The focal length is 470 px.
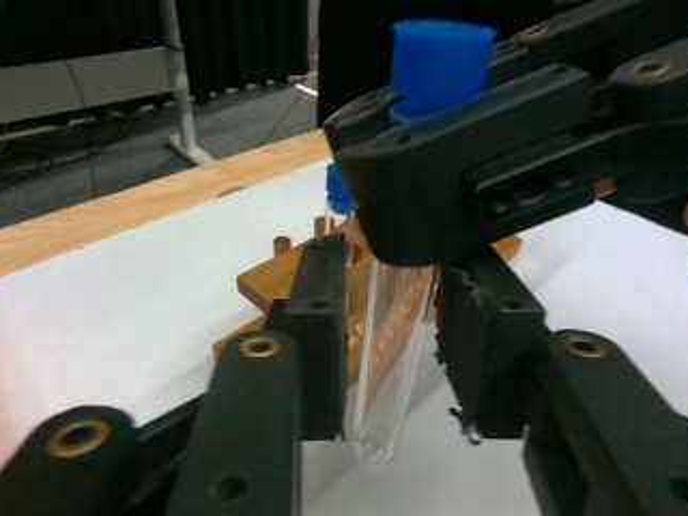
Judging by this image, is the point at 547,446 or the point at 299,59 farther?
the point at 299,59

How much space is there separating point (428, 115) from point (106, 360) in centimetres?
25.7

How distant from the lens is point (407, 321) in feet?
0.287

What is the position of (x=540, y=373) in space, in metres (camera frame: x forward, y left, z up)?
(0.068, -0.029, -0.017)

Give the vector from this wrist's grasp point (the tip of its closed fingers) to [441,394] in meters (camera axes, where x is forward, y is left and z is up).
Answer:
(0.152, -0.044, -0.071)

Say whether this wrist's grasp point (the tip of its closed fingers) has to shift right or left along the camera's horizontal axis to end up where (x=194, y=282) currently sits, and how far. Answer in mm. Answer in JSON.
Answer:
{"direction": "left", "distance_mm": 116}

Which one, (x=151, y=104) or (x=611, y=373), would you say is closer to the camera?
(x=611, y=373)

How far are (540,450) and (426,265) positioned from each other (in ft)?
0.112

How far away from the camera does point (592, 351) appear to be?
0.224 ft

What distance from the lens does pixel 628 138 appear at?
0.229ft

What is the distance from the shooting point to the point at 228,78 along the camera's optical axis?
228.8 centimetres

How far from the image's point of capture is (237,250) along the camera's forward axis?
359mm

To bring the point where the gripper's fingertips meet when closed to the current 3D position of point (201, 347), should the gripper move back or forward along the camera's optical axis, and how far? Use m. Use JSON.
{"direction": "forward", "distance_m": 0.169}

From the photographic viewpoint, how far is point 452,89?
0.076 meters

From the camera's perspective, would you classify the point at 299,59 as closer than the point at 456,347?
No

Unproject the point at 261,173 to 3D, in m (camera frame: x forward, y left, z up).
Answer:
(0.498, 0.088, 0.091)

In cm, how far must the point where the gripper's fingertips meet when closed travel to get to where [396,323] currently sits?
2.5

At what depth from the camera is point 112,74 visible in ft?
4.950

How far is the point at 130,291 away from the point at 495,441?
9.72 inches

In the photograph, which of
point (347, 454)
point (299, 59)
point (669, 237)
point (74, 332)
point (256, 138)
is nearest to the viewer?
point (347, 454)

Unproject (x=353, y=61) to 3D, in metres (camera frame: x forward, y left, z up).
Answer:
(1.372, -0.029, 0.581)

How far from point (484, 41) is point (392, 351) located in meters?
0.058

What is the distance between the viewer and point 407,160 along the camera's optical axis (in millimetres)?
72

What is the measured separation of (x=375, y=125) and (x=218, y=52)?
2.369 metres

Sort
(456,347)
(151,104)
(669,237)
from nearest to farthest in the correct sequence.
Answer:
(456,347) → (669,237) → (151,104)

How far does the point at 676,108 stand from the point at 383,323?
0.057m

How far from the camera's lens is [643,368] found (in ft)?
0.946
